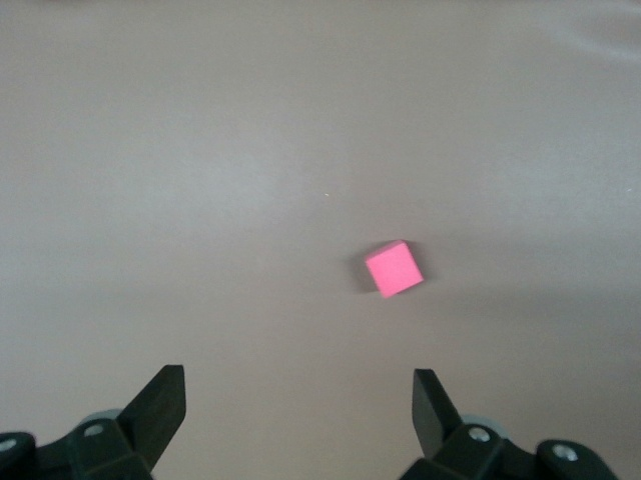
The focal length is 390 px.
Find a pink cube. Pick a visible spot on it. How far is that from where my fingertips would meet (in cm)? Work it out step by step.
Where the fingertips would meet: at (299, 390), depth ≈ 16.4 cm
Pink cube: at (393, 267), depth ≈ 53.6 cm
Forward = object depth - fingertip depth = 53.6 - 16.4 = 37.2 cm
Right of the fingertips ≈ 10.6 cm
Down from the fingertips ≈ -3.0 cm
Distance = sqrt(forward^2 + right^2 + down^2) = sqrt(37.2^2 + 10.6^2 + (-3.0)^2) = 38.8 cm
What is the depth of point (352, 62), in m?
0.574
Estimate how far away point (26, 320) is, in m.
0.666
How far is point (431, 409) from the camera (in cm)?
12.4
